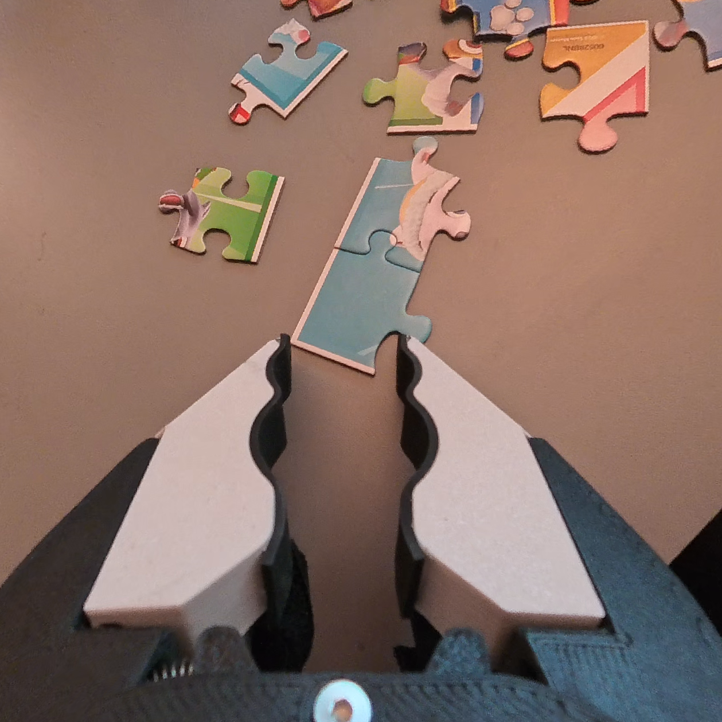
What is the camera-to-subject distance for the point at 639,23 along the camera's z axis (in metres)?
0.18

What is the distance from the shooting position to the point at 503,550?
0.07 m

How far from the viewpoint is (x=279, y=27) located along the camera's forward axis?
8.14 inches

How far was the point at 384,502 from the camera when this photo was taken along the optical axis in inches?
5.59

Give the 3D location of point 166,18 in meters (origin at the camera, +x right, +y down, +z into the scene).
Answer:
(-0.090, -0.154, 0.220)

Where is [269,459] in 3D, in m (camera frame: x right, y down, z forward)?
(-0.021, 0.024, 0.104)

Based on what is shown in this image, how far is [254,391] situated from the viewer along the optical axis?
0.347 feet

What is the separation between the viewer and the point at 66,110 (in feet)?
0.70

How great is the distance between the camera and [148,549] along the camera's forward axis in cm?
6.8

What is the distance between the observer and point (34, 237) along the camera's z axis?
0.20 metres

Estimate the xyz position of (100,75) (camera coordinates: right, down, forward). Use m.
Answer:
(-0.120, -0.128, 0.217)

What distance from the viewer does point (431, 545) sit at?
0.229 ft
